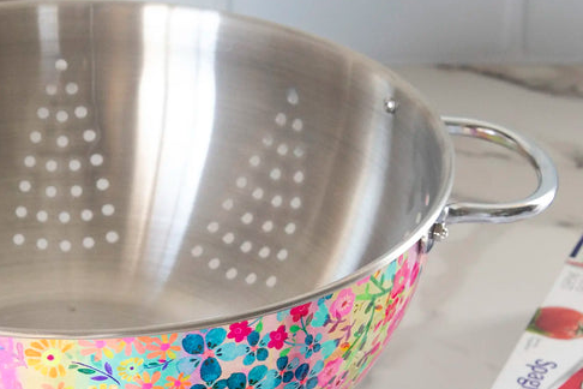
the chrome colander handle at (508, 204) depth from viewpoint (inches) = 31
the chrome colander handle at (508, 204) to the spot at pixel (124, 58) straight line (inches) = 8
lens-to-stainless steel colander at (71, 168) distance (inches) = 38
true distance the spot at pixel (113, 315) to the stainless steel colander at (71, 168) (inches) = 3
